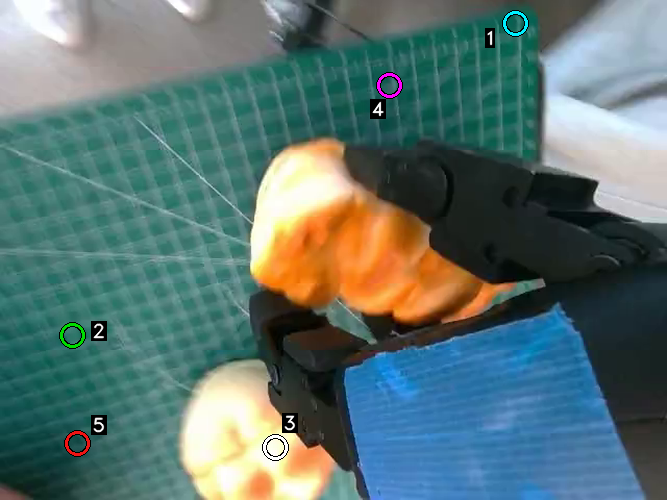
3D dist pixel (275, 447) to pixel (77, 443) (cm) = 11
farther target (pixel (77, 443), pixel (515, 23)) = pixel (77, 443)
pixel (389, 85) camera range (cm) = 18
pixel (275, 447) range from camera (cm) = 18
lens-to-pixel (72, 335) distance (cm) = 19
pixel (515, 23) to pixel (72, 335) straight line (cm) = 24
